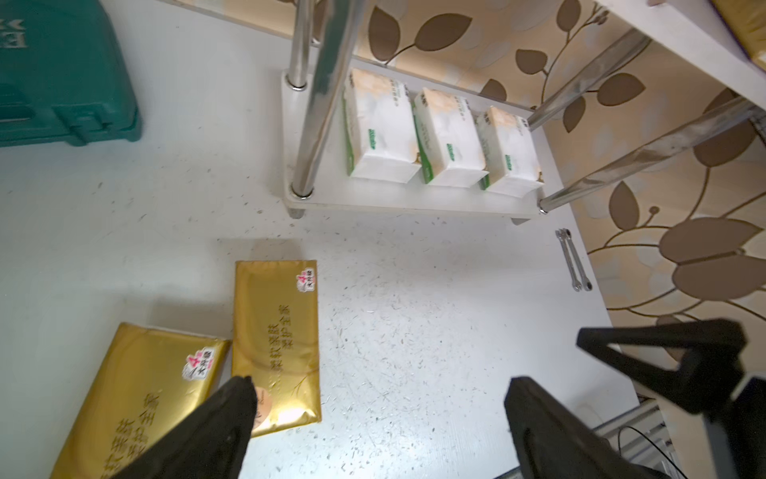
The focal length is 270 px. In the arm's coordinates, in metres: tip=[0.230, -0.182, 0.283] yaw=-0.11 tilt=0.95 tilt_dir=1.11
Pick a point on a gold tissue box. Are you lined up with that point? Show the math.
Gold tissue box: pixel (275, 355)
Spot straight below the gripper: (295, 372)
Offset right in the image ≈ -0.020 m
Offset up in the image ≈ 0.015 m
Image right, in the arm's axes = (cos(yaw), sin(yaw)) = (cos(-0.11), sin(-0.11)) = (0.994, -0.110)
Image up, in the arm's axes = (-sin(yaw), cos(yaw)) = (0.110, 0.994)
Move = offset right * image right + offset up * image up = -0.020 * (0.994, -0.110) + 0.015 * (0.110, 0.994) = (-0.018, 0.017) m
New position = tip + move = (0.230, -0.182) + (-0.018, 0.017) = (0.212, -0.165) m
Distance to move = sqrt((-0.018)^2 + 0.017^2) = 0.025 m
Lined up (within 0.02 m)? 0.025 >= 0.02, so no
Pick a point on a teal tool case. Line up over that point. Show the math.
Teal tool case: pixel (68, 98)
Spot straight below the gripper: (295, 372)
Offset right in the image ≈ -0.247 m
Offset up in the image ≈ 0.238 m
Image right, in the arm's axes = (cos(yaw), sin(yaw)) = (cos(-0.11), sin(-0.11)) = (0.994, -0.110)
Image up, in the arm's axes = (-sin(yaw), cos(yaw)) = (0.110, 0.994)
Move = offset right * image right + offset up * image up = -0.247 * (0.994, -0.110) + 0.238 * (0.110, 0.994) = (-0.219, 0.264) m
New position = tip + move = (0.230, -0.182) + (-0.219, 0.264) = (0.011, 0.082) m
Distance to move = sqrt((-0.219)^2 + 0.264^2) = 0.343 m
Already lined up (within 0.02 m)? 0.343 >= 0.02, so no
